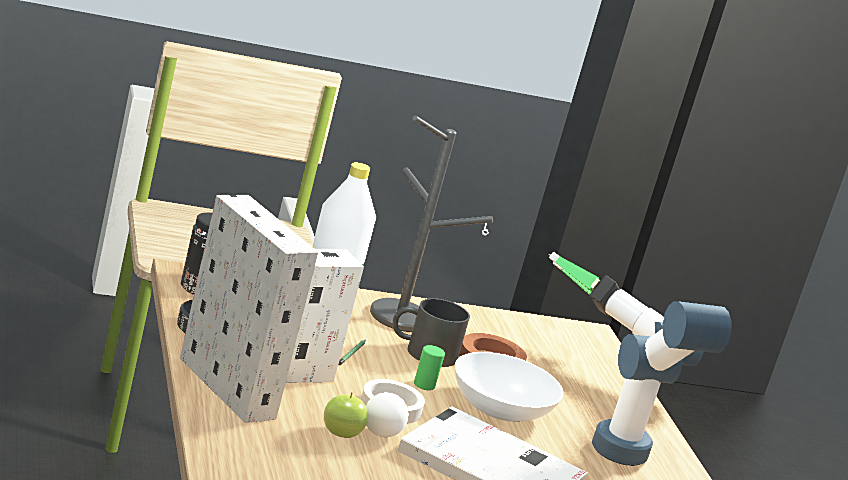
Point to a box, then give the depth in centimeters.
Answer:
[247, 307], 251.9 centimeters

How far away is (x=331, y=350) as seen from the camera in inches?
106.38

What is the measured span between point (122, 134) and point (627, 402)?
220.0 centimetres

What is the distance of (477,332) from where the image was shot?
10.023 ft

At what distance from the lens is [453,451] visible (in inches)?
101.26

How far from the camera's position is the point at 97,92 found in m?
6.151

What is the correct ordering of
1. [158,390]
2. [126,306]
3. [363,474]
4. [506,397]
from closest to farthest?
[363,474]
[506,397]
[158,390]
[126,306]

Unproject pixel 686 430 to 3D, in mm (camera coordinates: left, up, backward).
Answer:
(-726, -527, -4789)

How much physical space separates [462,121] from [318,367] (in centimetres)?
431.0

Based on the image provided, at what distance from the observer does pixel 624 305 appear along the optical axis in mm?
2988

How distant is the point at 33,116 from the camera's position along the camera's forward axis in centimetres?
576.5

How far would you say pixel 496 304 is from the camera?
5279 mm

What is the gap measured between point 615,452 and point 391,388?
36.5 cm

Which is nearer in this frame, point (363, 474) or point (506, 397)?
point (363, 474)

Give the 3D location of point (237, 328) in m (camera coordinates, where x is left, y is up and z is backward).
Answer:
(0.274, -0.130, -2.542)

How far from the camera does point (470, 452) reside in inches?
101.68

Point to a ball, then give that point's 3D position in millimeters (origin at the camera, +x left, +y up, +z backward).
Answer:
(386, 415), at (56, -260, -2567)

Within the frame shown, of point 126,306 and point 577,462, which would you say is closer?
point 577,462

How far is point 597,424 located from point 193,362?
0.648 metres
